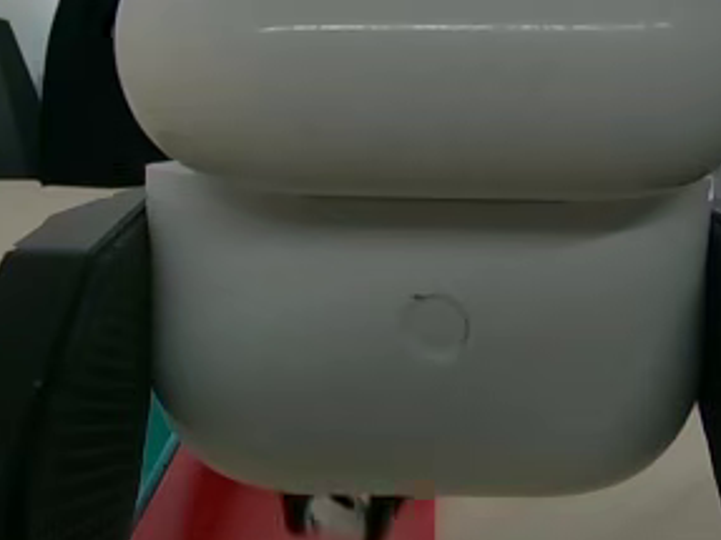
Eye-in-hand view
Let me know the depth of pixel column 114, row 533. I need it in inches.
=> 3.2
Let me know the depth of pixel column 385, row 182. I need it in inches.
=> 3.2
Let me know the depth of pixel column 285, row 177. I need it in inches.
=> 3.2
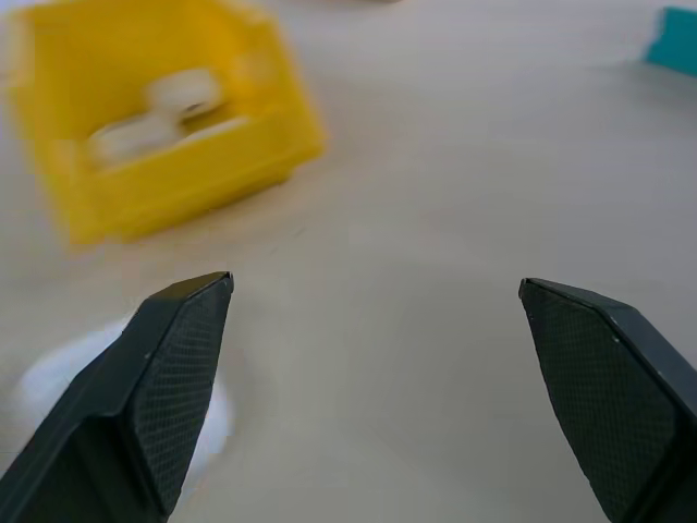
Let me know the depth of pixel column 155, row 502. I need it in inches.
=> 2.5
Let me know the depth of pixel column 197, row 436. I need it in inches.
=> 3.0
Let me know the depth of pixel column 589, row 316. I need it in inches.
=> 2.9
